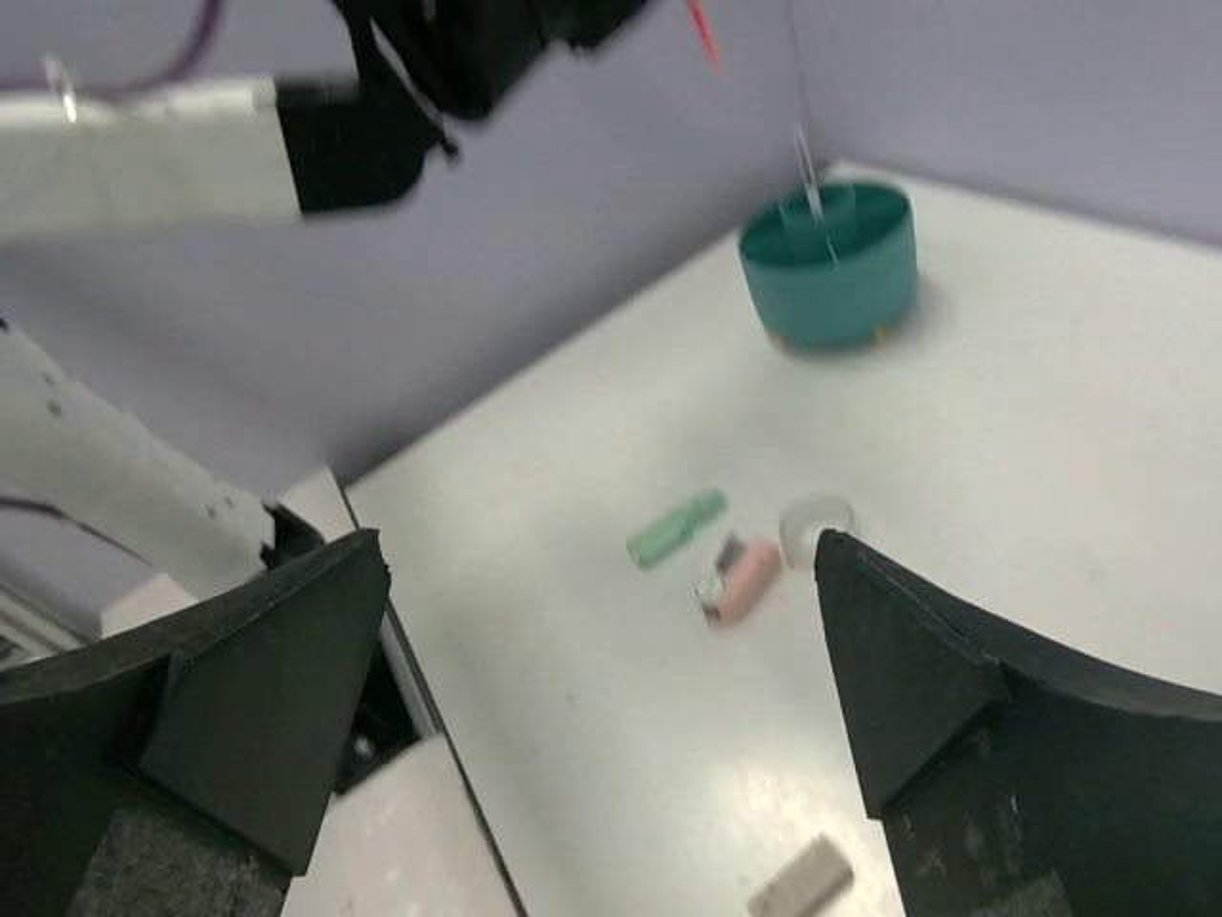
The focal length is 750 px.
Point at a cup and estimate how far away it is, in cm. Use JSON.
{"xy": [831, 268], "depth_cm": 59.3}
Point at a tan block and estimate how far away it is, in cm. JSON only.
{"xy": [799, 879], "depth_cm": 37.8}
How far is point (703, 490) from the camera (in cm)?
60.5
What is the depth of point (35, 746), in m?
0.062
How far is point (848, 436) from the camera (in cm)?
59.3
